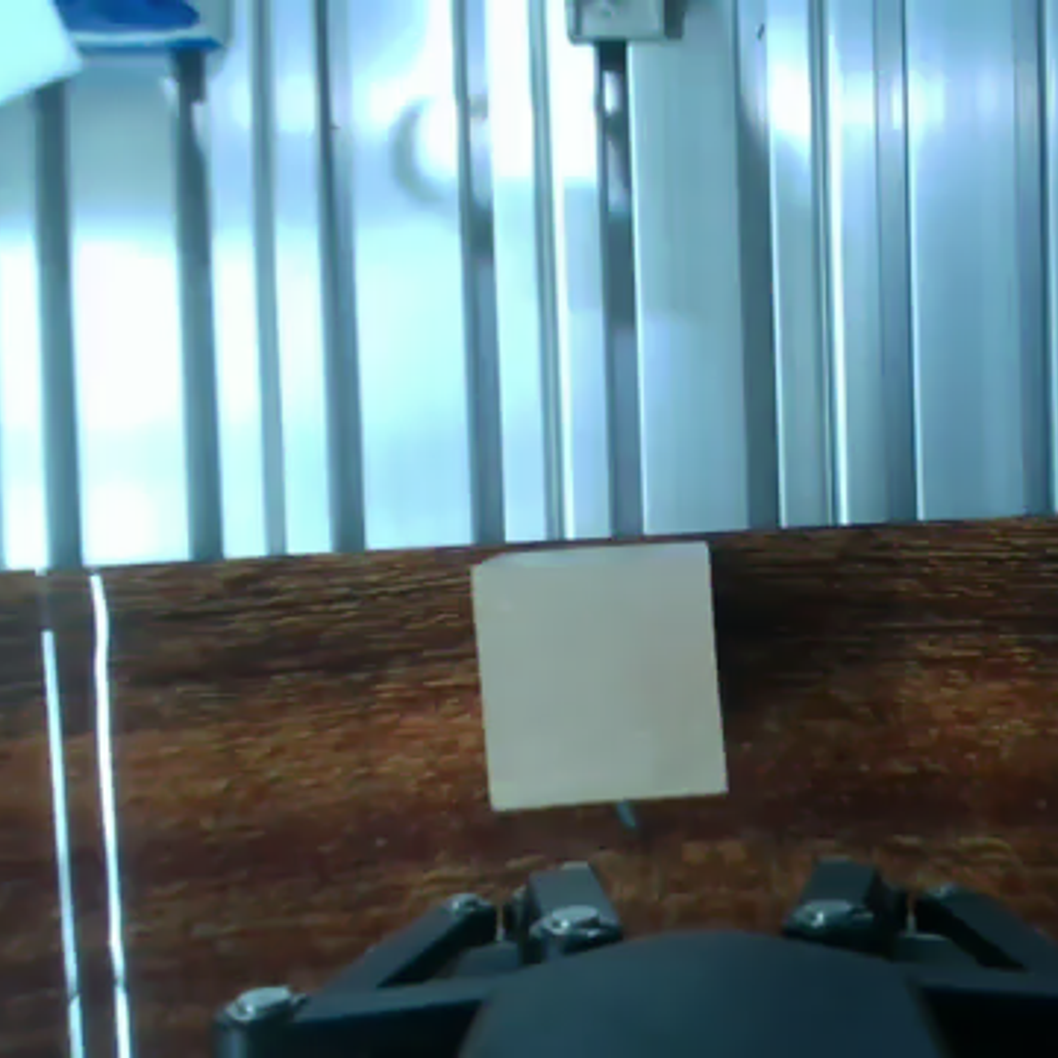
0.08 m wide hole, the block @ column 595, row 636 pass or not
Yes.
The block @ column 595, row 636 — depth?
0.318 m.
